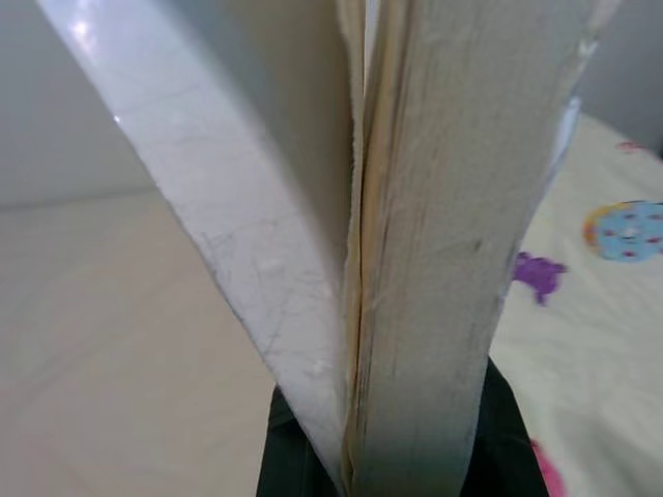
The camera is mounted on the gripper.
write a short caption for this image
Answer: A worn paperback seen edge-on up close, above a pale surface with colorful prints.
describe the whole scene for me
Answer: A worn book with a glossy, scratched white cover and yellowed pages fills the middle of the view, very close to the camera. Dark gripper parts show at the bottom, on either side of it. Behind is a pale cream surface with colorful printed shapes on the right, and a plain grey area above it on the left.
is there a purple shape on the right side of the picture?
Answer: Yes, there's a small purple shape on the pale surface at the right.
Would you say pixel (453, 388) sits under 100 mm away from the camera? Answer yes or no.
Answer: yes
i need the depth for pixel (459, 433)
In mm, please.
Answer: 63 mm
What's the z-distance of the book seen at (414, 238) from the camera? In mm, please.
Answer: 54 mm
